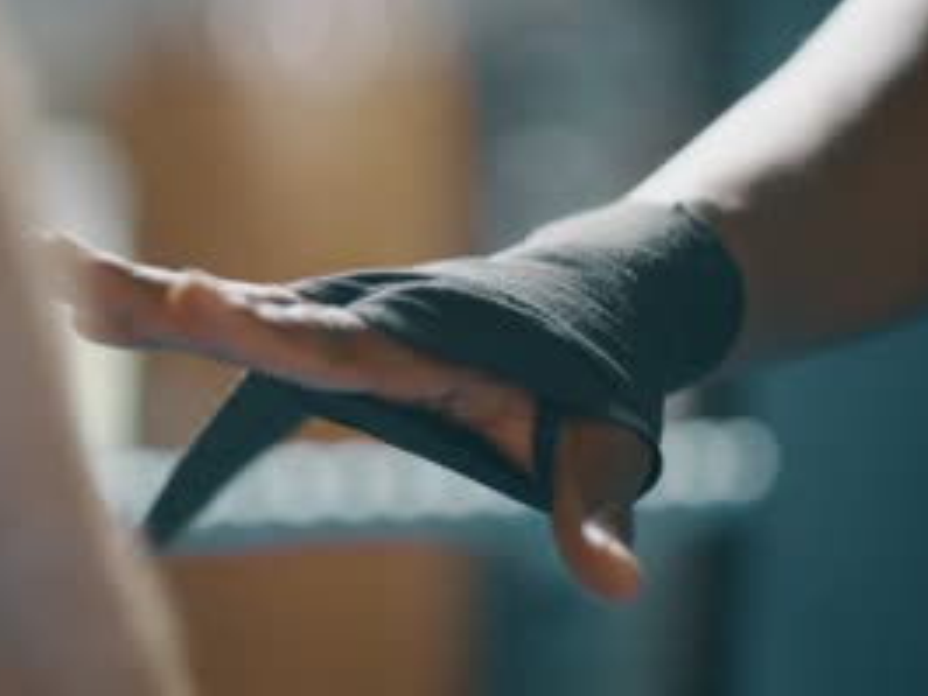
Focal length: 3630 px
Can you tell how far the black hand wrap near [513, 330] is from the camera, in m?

About 1.029 meters.

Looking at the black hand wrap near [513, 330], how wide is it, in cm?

About 7.4 centimeters.

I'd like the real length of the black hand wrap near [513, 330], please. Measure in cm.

About 18.5 centimeters.

